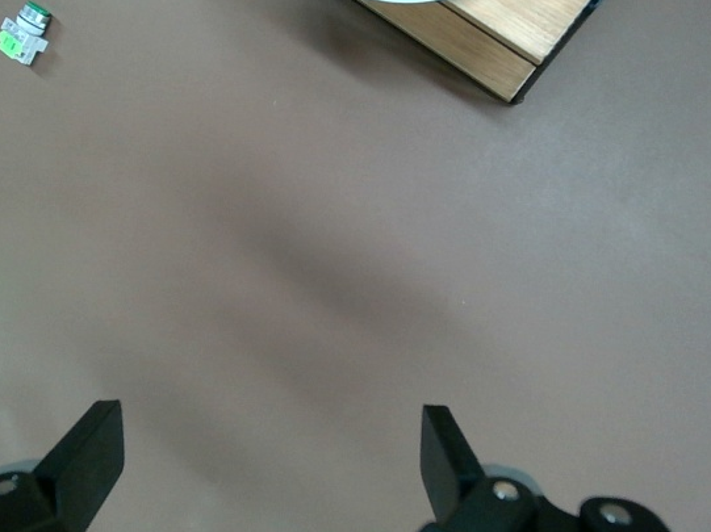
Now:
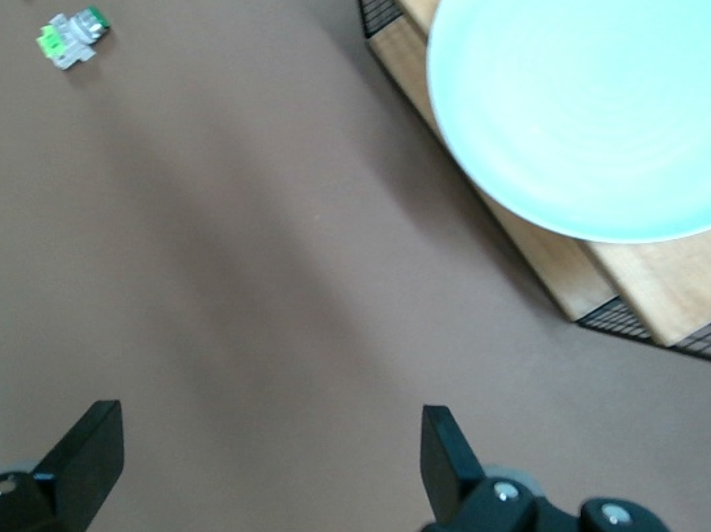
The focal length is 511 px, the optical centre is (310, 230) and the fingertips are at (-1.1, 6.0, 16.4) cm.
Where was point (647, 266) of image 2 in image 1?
[505, 5]
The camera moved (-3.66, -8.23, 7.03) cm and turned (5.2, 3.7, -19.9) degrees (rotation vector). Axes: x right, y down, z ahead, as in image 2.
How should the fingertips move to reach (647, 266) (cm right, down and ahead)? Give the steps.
Same point in image 1: (505, 5)
Lens distortion: small
Corrected for the turn = (505, 5) rotated by (-5.2, -3.7, 19.9) degrees = (517, 131)
Disparity in y = 131 - 266 = -135 px
Pixels from centre = 131 - 230 = -99 px
Depth = (focal length * move down - pixels from centre * move ahead) / disparity = (511 * (-8.23) - (-99) * 7.03) / (-135) = (-4205.53 - (-695.97)) / (-135) = -3509.56 / (-135) = 26.0 cm
Right of the camera ≈ 17.4 cm
Down from the camera ≈ 1.8 cm
From the fingertips = (right, down, depth) - fingertips = (17.4, 1.8, 26.0) - (-1.1, 6.0, 16.4) = (18.5, -4.2, 9.6) cm
If I closed now, would that point be between the fingertips? no
